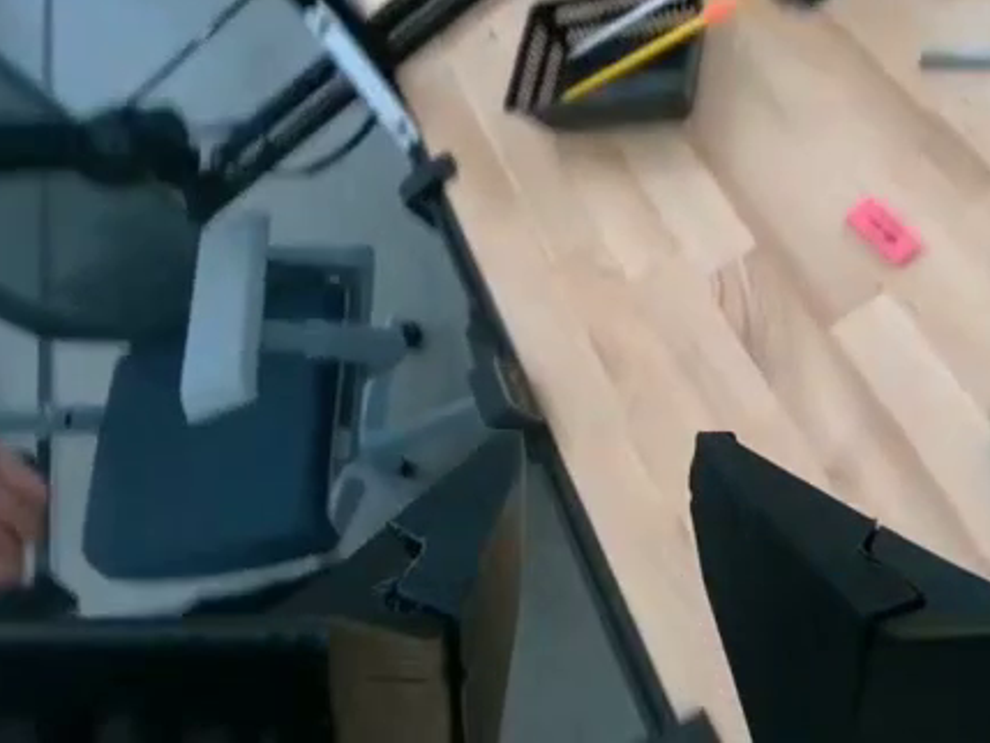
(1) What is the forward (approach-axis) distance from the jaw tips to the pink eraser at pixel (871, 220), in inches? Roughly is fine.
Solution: approximately 15 inches
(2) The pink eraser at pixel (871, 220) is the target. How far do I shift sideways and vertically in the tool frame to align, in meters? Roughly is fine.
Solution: 0.20 meters to the right, then 0.05 meters down
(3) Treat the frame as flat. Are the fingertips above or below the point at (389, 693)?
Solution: above
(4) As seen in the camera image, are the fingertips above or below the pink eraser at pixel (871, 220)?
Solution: below
